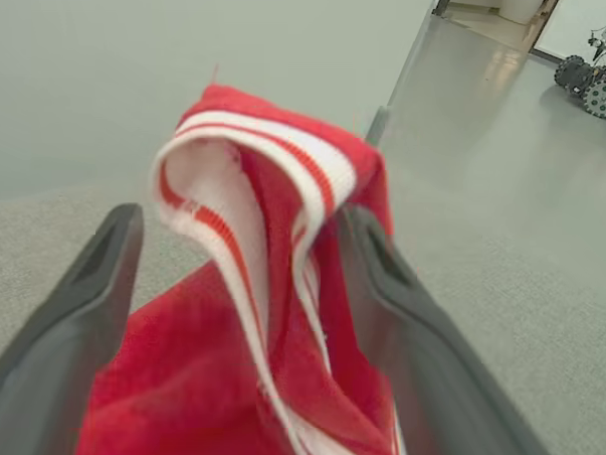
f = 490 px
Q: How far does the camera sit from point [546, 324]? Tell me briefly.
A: Looks like 402 millimeters.
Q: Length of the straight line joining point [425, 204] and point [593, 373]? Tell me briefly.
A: About 194 millimeters apart.
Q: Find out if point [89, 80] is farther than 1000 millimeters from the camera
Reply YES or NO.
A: NO
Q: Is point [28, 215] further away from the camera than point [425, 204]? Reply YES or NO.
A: NO
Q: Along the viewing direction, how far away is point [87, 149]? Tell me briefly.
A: 639 millimeters.
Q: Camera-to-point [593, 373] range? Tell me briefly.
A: Approximately 373 millimeters.
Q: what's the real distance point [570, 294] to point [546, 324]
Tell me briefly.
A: approx 78 millimeters
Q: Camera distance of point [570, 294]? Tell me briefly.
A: Point [570, 294] sits about 463 millimeters away.
